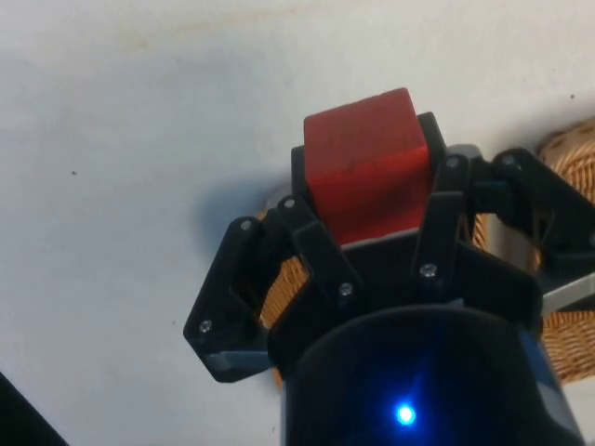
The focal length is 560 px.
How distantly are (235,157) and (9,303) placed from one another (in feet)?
0.824

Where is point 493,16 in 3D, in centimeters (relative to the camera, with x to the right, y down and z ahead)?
(13.4, -15.0, 39.6)

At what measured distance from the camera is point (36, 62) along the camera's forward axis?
0.378 m

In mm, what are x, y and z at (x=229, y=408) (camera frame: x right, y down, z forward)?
(-80, 201, 650)

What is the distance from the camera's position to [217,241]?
19.36 inches

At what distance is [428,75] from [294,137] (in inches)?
4.28

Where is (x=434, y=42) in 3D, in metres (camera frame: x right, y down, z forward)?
(0.095, -0.135, 0.402)

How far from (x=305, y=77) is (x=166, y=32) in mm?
99

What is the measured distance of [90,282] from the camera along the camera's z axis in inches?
19.89

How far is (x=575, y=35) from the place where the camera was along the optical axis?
41.2 centimetres

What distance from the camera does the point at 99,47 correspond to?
14.82 inches

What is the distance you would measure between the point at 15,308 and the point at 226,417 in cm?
26.9

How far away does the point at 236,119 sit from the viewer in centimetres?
42.1

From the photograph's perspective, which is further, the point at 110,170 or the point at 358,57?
the point at 110,170

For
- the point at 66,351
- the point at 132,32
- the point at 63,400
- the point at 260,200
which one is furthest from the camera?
the point at 63,400

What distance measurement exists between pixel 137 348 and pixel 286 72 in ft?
1.056

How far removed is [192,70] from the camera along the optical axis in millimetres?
393

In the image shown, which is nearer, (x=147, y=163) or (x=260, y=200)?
(x=147, y=163)

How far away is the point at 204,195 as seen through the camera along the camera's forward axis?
1.509ft

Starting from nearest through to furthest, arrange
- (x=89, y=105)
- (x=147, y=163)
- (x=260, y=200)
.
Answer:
1. (x=89, y=105)
2. (x=147, y=163)
3. (x=260, y=200)

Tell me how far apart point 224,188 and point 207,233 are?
0.049 metres

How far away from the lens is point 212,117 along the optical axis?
41.7 centimetres

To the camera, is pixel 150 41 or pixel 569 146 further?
pixel 569 146
